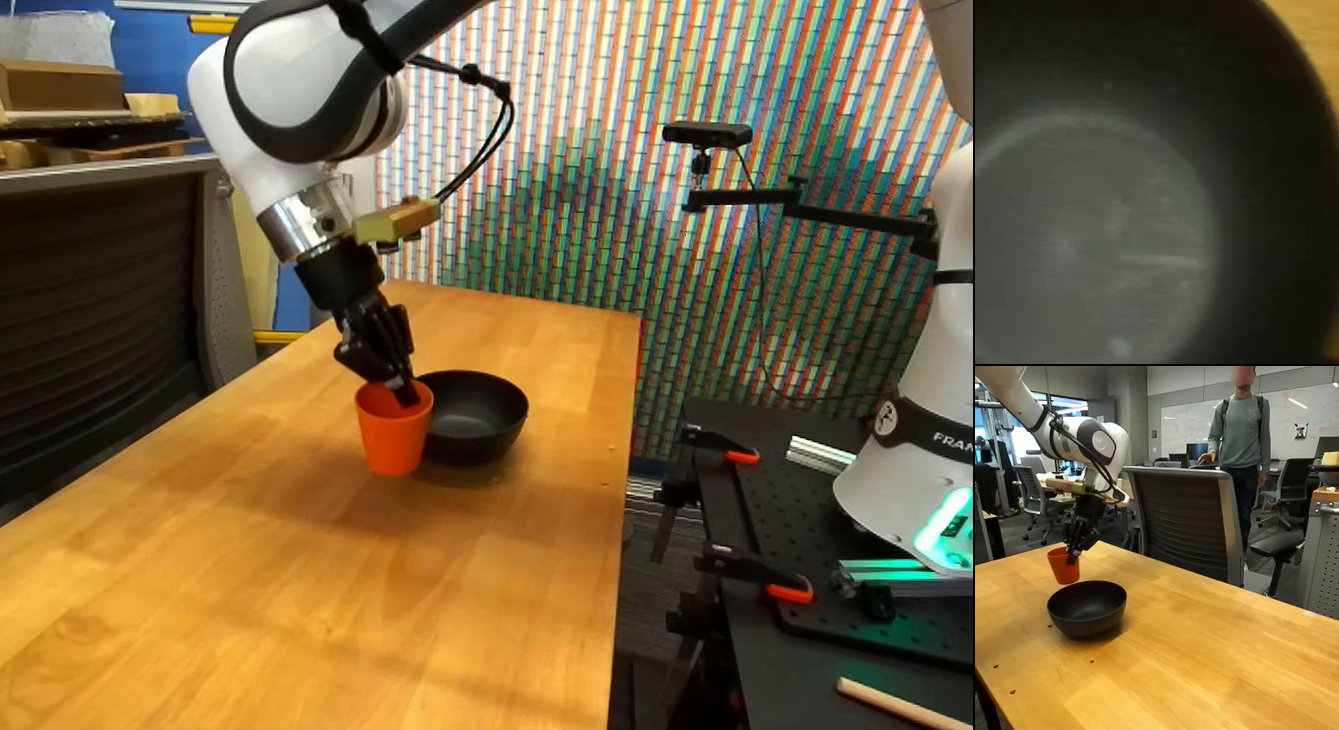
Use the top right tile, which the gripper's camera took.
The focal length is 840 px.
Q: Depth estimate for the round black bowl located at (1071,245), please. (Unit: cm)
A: 29.6 centimetres.
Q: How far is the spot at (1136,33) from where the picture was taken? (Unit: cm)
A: Approximately 28.0 centimetres.
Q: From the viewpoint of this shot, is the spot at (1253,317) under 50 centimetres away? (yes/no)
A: yes
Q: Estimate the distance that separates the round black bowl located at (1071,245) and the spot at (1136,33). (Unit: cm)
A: Straight line: 7.4 centimetres.
